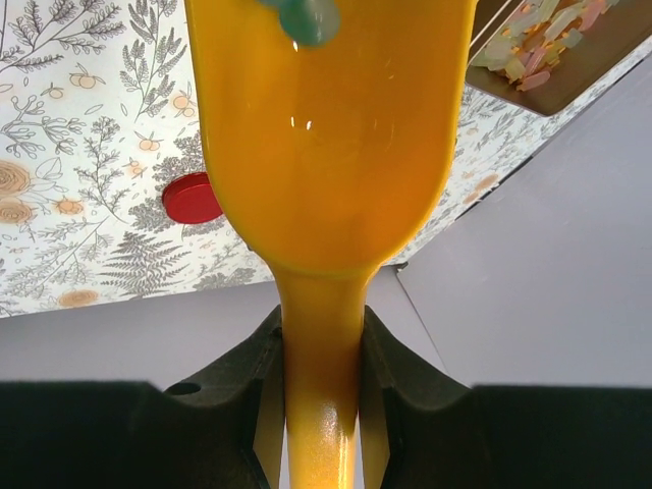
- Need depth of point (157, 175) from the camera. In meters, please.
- Roughly 0.343 meters from the viewpoint.
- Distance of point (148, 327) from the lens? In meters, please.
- About 0.553 meters from the camera.
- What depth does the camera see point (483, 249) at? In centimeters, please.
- Around 72.7 centimeters.
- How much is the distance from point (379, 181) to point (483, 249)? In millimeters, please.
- 692 millimeters
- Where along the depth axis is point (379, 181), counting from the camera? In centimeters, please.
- Depth: 9.2 centimeters.
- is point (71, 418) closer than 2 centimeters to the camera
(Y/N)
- N
